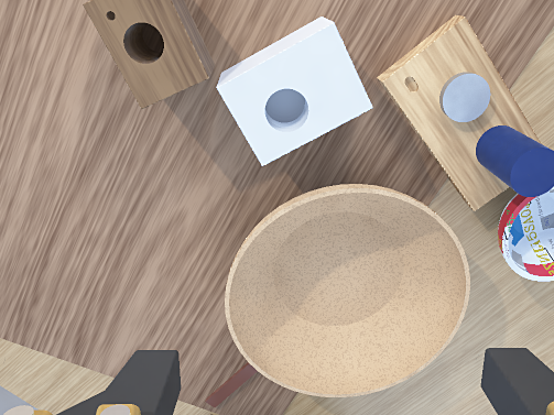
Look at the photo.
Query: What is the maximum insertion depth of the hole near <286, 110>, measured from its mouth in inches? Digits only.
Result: 1
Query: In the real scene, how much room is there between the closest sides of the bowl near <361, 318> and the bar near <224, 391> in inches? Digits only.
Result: 1
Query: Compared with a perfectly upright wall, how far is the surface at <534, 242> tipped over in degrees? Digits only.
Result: 46
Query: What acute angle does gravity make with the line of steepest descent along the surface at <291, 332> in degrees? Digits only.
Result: 53
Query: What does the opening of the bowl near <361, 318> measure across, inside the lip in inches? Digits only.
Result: 7
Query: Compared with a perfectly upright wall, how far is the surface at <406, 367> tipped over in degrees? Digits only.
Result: 10
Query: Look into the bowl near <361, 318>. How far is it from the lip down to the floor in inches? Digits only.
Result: 2
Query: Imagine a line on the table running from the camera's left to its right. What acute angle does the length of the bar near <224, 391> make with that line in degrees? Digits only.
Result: 46
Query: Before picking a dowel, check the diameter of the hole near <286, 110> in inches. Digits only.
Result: 1
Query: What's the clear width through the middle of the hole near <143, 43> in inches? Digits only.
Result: 1
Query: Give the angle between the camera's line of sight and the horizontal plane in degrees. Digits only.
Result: 66
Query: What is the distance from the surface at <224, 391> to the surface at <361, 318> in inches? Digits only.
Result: 6
